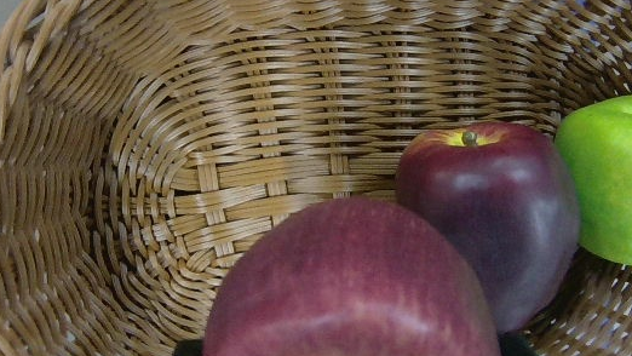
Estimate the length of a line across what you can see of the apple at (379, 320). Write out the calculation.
Physical span ≈ 6.7 cm
Opposite edges: (207, 320), (490, 320)
Span in pixels = 490 - 207 = 283 px
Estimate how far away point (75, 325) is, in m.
0.23
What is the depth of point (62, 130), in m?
0.22
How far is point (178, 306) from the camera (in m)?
0.26
